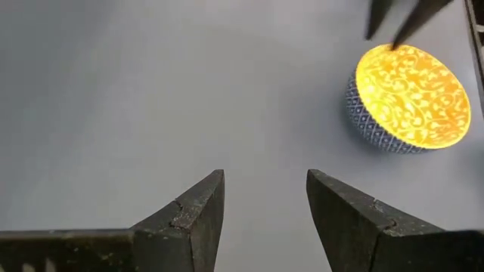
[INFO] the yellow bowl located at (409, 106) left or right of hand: Right
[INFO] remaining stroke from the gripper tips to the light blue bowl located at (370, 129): 15 centimetres
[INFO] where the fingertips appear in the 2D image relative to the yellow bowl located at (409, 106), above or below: Below
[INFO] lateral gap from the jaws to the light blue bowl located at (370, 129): 12 centimetres right
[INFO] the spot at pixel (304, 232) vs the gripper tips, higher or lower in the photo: Lower
